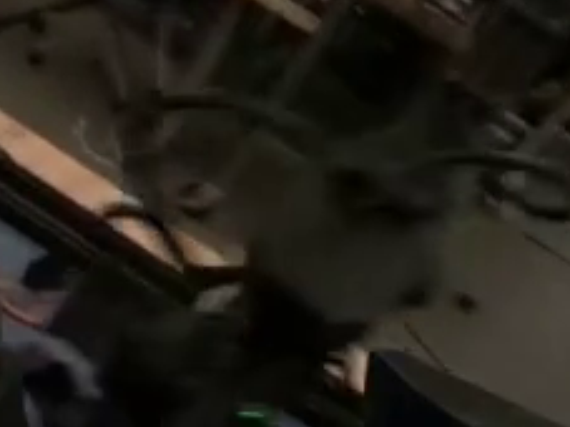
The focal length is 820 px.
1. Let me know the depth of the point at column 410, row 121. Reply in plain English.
Somewhere near 0.44 m.
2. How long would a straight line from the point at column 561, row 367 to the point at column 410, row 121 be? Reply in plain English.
I'd say 3.25 m.
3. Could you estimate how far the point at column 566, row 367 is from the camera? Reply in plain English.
Roughly 3.48 m.
